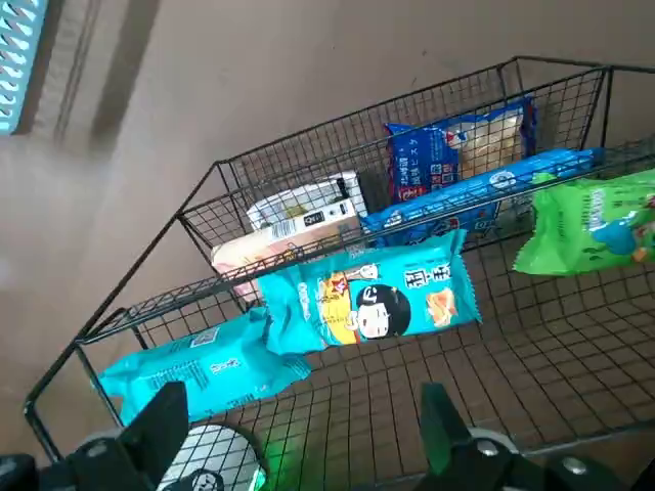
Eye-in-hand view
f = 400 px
Please report the distance between the lens and the spot at (352, 120). Tell me briefly.
=> Close to 21.6 inches.
Find the depth of the spot at (85, 400). Tell me briefly.
=> 27.2 inches or so.
Let me know the depth of the teal chips bag at pixel (369, 297). Tell me briefly.
=> Approximately 8.5 inches.
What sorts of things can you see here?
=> Wire basket, colourful snack packets, a pinkish box, black gripper fingers
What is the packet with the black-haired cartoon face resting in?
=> A black wire basket
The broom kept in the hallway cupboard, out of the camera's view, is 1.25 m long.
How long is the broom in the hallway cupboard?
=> The broom is 1.25 m long.
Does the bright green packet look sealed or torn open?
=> The visible part of it looks sealed.
